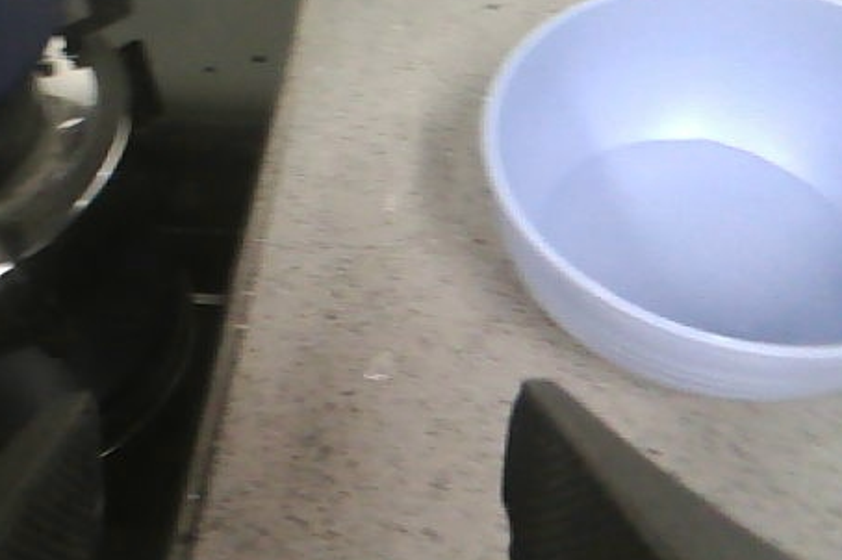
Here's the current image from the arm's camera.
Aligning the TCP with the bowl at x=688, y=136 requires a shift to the right.
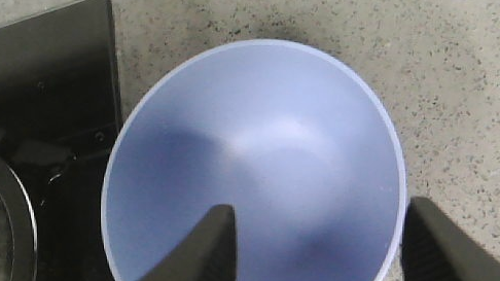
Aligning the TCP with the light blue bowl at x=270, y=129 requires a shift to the left.
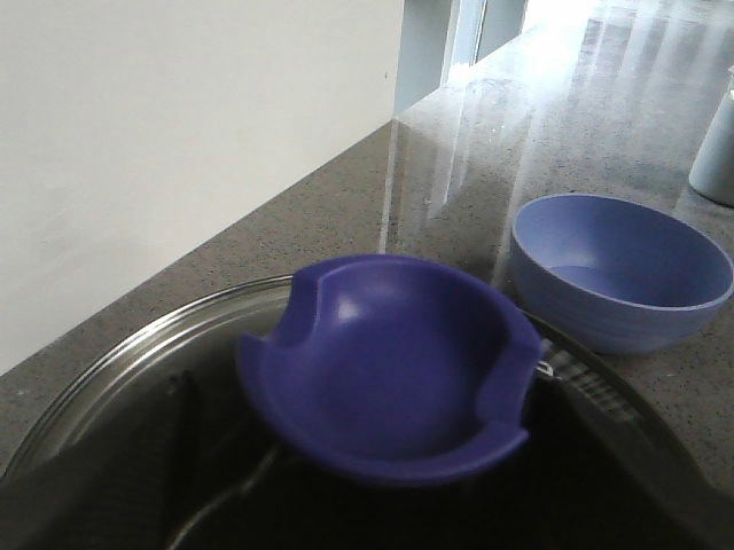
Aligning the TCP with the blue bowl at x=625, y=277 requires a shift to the right.
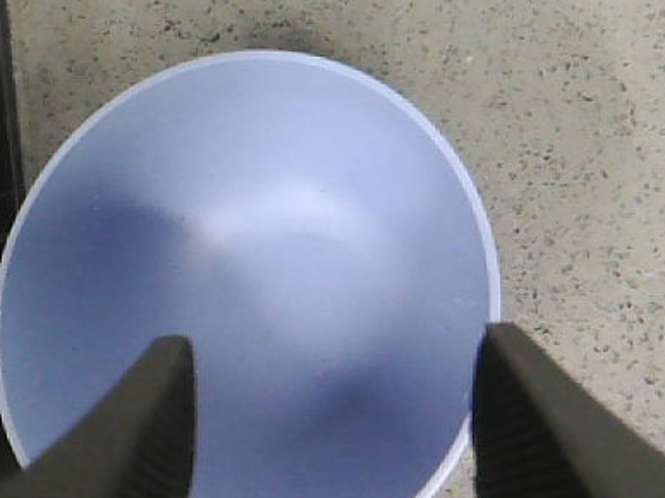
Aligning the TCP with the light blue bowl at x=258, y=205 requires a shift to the left.
